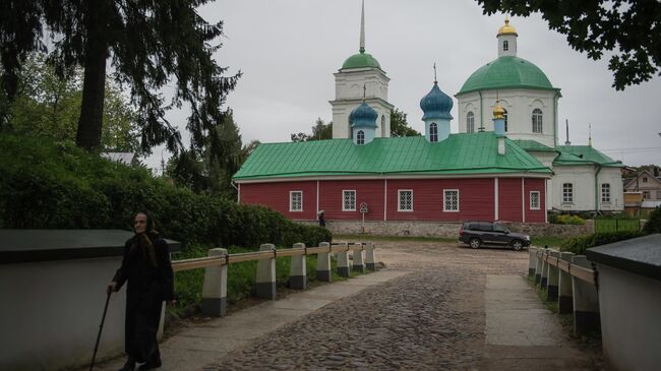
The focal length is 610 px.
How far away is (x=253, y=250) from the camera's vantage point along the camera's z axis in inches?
596

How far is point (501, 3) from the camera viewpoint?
328 inches

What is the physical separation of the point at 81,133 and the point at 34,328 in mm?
9924

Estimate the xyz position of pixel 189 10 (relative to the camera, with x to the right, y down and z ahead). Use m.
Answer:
(-3.35, -4.16, 14.51)

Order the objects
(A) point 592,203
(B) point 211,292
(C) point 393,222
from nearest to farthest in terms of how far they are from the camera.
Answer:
(B) point 211,292, (C) point 393,222, (A) point 592,203

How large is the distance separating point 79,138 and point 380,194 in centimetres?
2856

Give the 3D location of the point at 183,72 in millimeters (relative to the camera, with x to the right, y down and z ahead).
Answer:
(-3733, -2868, 15508)

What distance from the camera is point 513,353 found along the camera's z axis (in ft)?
24.0

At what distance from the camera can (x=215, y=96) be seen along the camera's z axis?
16.7m

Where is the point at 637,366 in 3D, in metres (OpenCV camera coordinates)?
(2.56, 1.51, 5.10)

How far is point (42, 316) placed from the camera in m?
5.66

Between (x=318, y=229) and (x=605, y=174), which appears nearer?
(x=318, y=229)

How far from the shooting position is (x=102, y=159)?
12109mm

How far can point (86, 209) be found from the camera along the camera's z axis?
29.6 feet

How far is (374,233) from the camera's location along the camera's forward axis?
134 ft

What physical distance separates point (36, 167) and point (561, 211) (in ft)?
162

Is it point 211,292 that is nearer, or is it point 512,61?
point 211,292

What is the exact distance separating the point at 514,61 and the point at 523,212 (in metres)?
22.4

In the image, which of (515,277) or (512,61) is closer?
(515,277)

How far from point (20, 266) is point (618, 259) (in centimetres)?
529

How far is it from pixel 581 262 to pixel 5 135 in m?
10.1

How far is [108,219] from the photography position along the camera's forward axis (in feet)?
30.8

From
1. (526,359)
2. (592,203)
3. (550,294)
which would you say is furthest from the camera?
(592,203)
